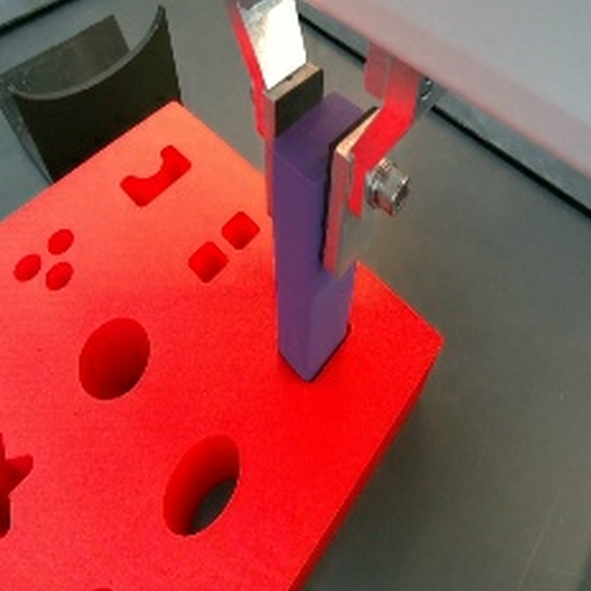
the spot at (365,505) z distance from camera = 21 cm.
the spot at (375,136) vs the spot at (576,523) nearer = The spot at (375,136).
depth to the spot at (419,225) = 31 cm.
depth of the spot at (174,536) = 16 cm.
less depth (the spot at (324,143) vs the spot at (498,62)) = The spot at (498,62).
3D dist the spot at (419,225) to the spot at (174,536) = 23 cm.
